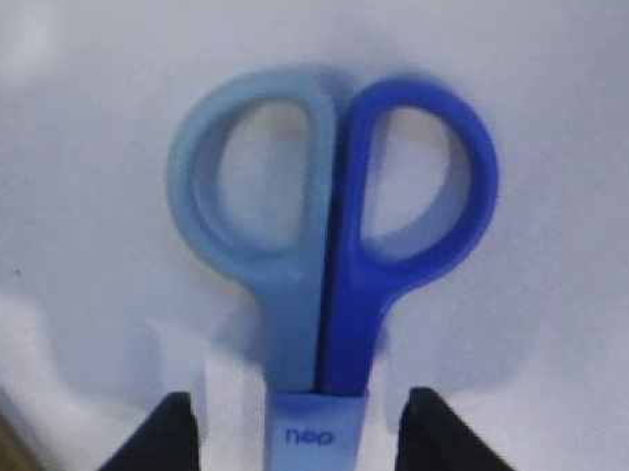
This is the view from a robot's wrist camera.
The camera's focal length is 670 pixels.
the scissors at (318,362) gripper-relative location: 0.4 cm right; 1.0 cm up; 0.0 cm forward.
